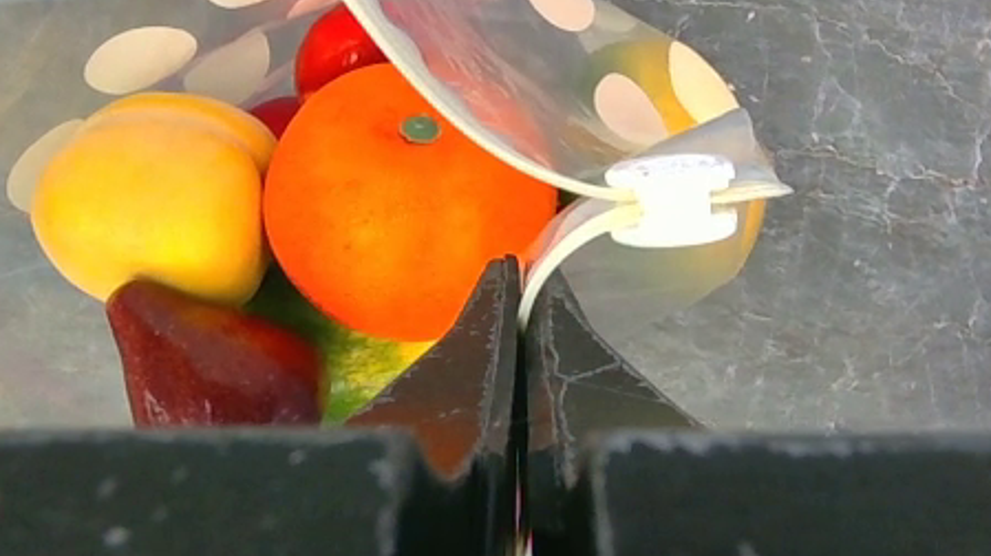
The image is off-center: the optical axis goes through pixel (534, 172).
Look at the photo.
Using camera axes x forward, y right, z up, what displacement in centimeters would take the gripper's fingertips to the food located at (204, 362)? (4.9, -7.4, -2.7)
